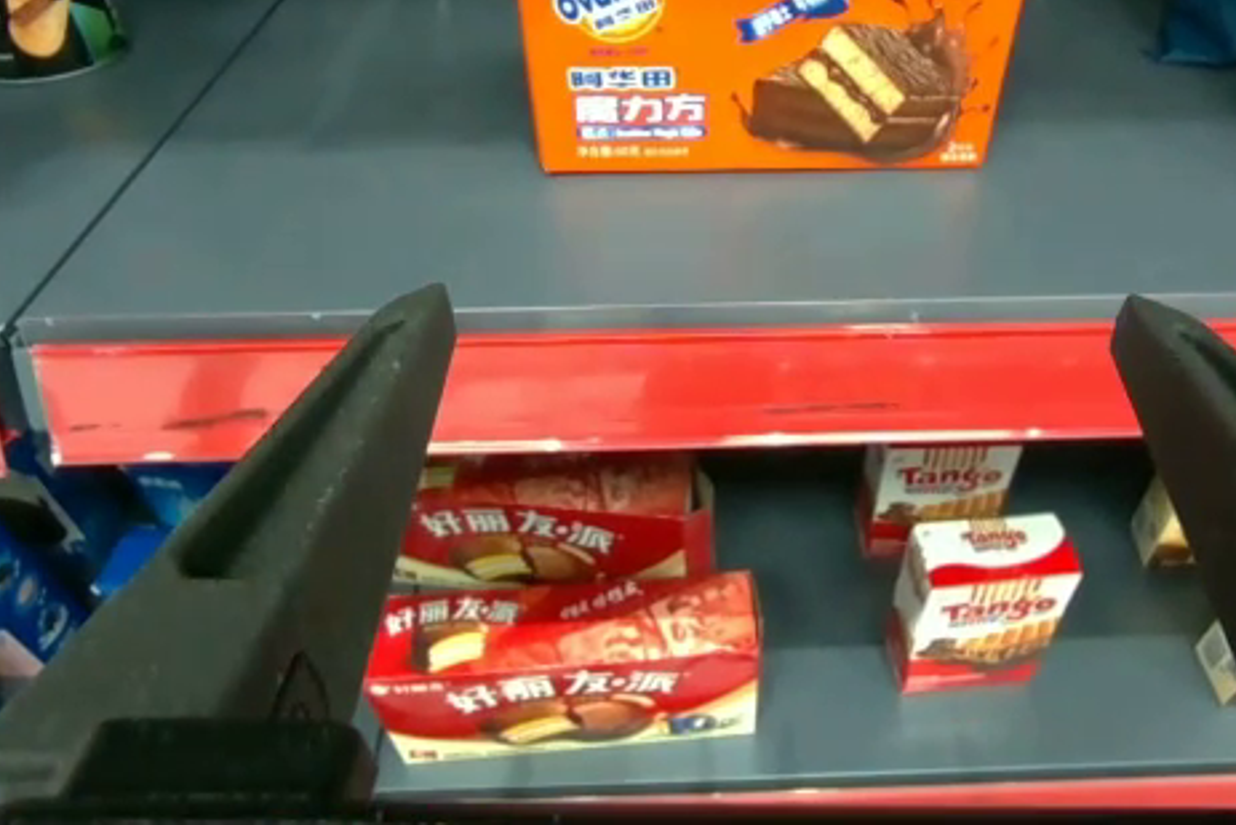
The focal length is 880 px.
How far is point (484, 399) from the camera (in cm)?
28.9
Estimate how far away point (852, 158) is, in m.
0.344
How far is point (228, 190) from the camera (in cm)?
34.3
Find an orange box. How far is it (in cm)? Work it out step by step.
Position in the image: (770, 12)
Edge pixels: (521, 18), (1015, 18)
Size in the image = 1015 - 521 = 494 px
True size ≈ 17.4 cm
Depth = focal length * true size / size in the image = 880 * 17.4 / 494 = 31.0 cm
